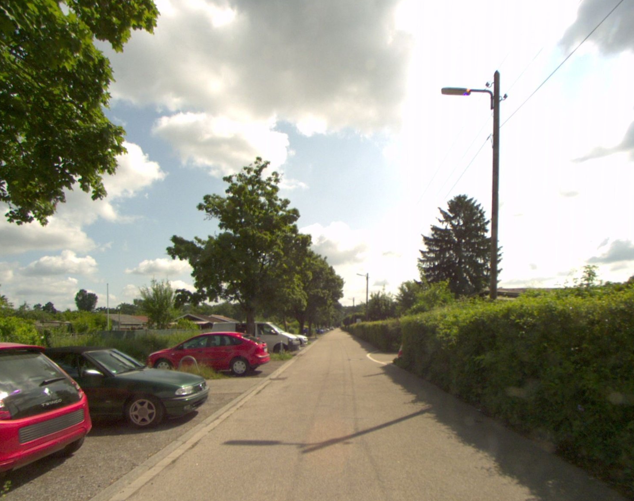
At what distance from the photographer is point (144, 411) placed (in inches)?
237

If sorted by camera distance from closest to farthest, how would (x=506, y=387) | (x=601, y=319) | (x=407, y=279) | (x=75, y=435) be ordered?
(x=601, y=319) → (x=75, y=435) → (x=506, y=387) → (x=407, y=279)

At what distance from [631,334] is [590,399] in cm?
82

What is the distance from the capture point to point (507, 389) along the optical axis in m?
5.47

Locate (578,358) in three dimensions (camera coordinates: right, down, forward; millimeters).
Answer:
(3005, 1220, 4221)

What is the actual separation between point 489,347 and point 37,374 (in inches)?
255

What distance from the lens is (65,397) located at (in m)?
4.69

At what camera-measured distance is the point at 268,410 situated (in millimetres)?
7712

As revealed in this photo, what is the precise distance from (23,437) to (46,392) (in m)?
0.74

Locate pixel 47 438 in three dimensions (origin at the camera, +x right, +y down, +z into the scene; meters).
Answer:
(-2.92, 2.03, 4.08)

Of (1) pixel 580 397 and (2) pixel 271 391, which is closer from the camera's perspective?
(1) pixel 580 397

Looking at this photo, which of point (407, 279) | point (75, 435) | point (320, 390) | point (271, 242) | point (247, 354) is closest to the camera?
point (75, 435)

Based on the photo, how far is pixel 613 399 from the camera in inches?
136

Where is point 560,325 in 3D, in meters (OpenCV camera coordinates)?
(2.89, 0.87, 4.43)

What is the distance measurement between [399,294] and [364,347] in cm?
2678

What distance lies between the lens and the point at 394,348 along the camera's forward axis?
2137 cm

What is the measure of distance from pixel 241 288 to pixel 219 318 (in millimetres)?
24964

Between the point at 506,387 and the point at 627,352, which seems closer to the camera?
the point at 627,352

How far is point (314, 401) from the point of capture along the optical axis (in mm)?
8313

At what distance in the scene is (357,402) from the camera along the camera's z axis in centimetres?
820

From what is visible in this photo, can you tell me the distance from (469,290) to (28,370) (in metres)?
44.8

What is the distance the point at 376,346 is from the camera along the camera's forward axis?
26.4 m

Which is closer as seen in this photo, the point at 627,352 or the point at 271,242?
the point at 627,352
